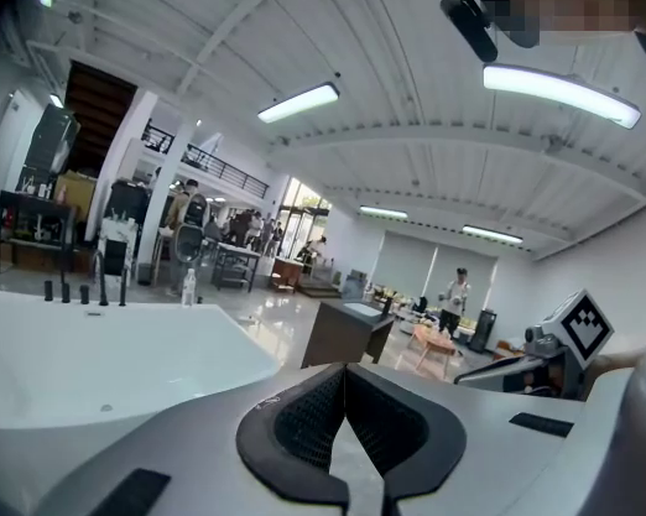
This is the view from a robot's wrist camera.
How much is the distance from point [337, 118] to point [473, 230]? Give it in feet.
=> 10.1 ft.
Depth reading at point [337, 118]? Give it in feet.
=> 7.1 ft.
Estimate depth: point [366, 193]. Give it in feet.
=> 13.8 ft.
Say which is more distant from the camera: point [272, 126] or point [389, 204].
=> Point [389, 204].
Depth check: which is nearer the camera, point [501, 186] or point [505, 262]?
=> Point [501, 186].
